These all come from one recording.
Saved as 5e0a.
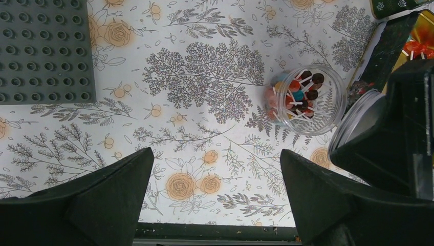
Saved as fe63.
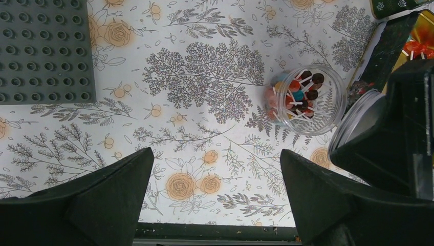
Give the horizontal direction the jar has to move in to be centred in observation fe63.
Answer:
left
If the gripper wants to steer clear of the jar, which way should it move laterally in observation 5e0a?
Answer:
left
